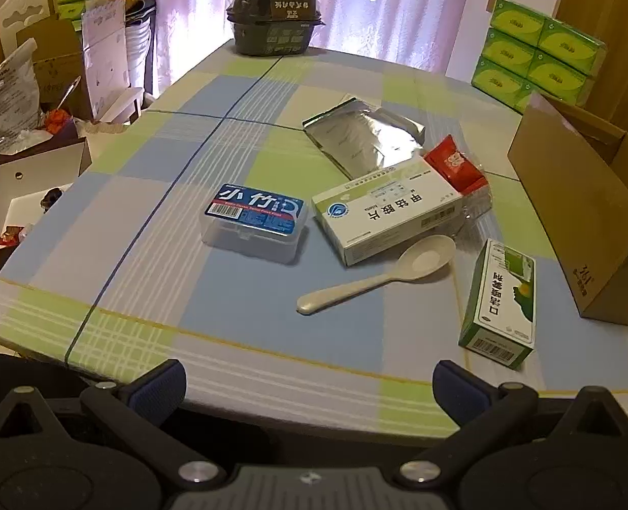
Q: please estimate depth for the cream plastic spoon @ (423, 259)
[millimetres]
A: 324
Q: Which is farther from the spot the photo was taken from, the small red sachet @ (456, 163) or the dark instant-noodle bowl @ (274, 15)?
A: dark instant-noodle bowl
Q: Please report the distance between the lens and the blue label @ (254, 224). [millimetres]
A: 299
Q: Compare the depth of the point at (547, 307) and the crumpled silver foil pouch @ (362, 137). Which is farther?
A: crumpled silver foil pouch @ (362, 137)
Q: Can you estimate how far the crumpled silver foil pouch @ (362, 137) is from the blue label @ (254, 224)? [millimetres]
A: 182
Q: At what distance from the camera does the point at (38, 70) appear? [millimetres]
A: 863
